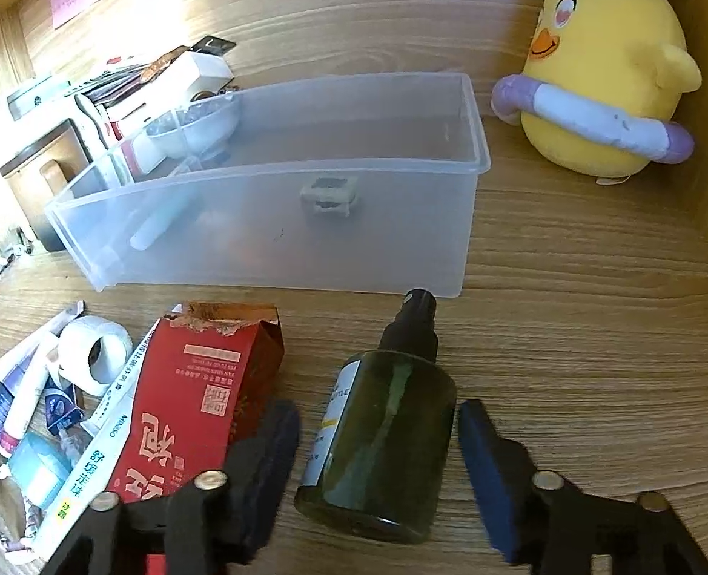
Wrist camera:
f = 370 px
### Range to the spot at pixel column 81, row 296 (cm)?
About 23.2 cm

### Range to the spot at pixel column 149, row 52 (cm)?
About 34.1 cm

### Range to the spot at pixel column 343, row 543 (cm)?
About 10.5 cm

